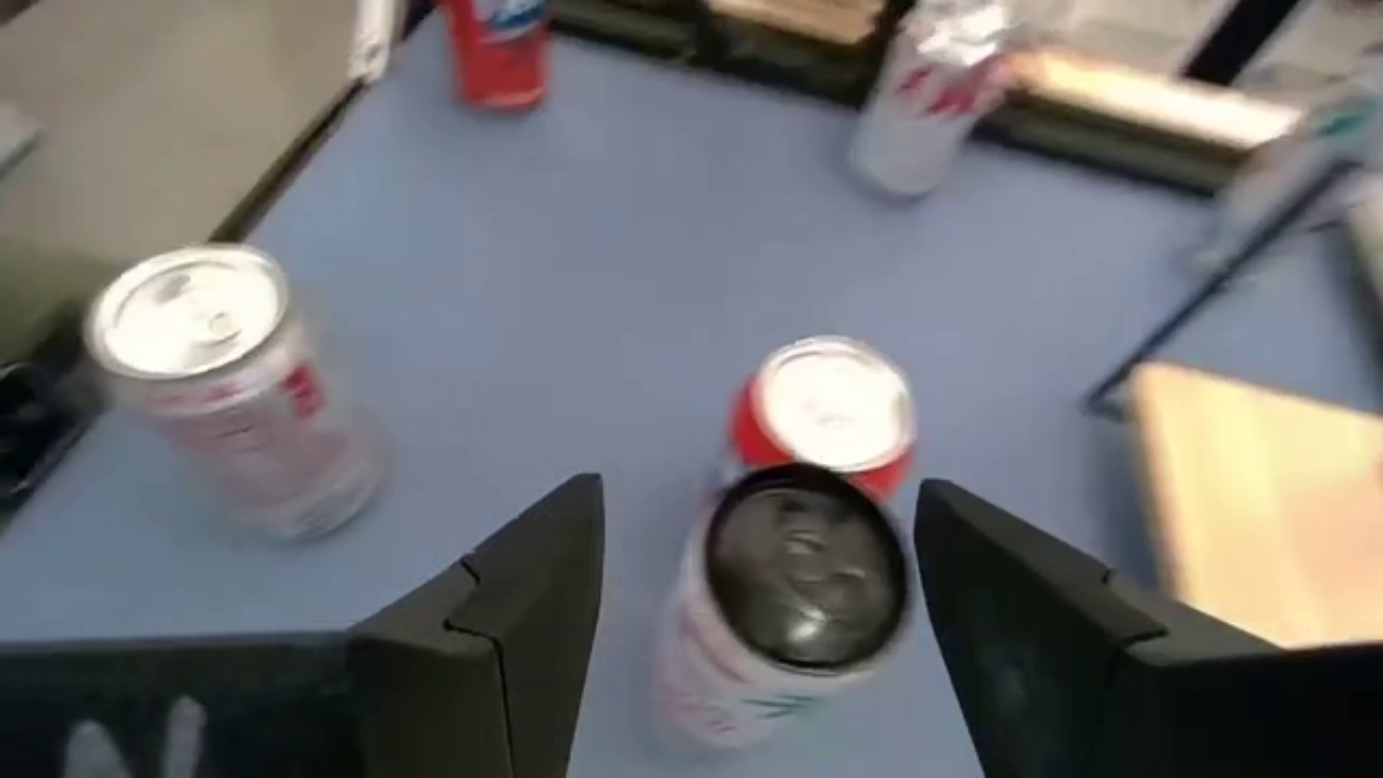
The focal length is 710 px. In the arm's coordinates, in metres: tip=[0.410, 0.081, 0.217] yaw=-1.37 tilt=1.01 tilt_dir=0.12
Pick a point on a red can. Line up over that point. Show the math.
Red can: at (833, 411)
Going straight down, the gripper lands at: (709, 650)
Gap right in the image: about 0.047 m
Gap up in the image: about 0.089 m
Image right, in the arm's axes = (cos(yaw), sin(yaw)) = (cos(-1.37), sin(-1.37)) = (0.199, -0.980)
Image up, in the arm's axes = (-sin(yaw), cos(yaw)) = (0.980, 0.199)
Move = gap right * image right + gap up * image up = 0.047 * (0.199, -0.980) + 0.089 * (0.980, 0.199) = (0.097, -0.028) m
Goal = tip + move = (0.410, 0.081) + (0.097, -0.028) = (0.507, 0.053) m
Distance to move = sqrt(0.097^2 + (-0.028)^2) = 0.101 m
Lined up already (within 0.02 m)? 0.101 >= 0.02, so no
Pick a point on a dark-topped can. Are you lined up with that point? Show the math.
Dark-topped can: at (804, 573)
Going straight down, the gripper lands at: (709, 650)
Gap right in the image: about 0.023 m
Gap up in the image: about 0.018 m
Image right, in the arm's axes = (cos(yaw), sin(yaw)) = (cos(-1.37), sin(-1.37)) = (0.199, -0.980)
Image up, in the arm's axes = (-sin(yaw), cos(yaw)) = (0.980, 0.199)
Move = gap right * image right + gap up * image up = 0.023 * (0.199, -0.980) + 0.018 * (0.980, 0.199) = (0.022, -0.019) m
Goal = tip + move = (0.410, 0.081) + (0.022, -0.019) = (0.432, 0.062) m
Distance to move = sqrt(0.022^2 + (-0.019)^2) = 0.029 m
Lined up (within 0.02 m)? 0.029 >= 0.02, so no
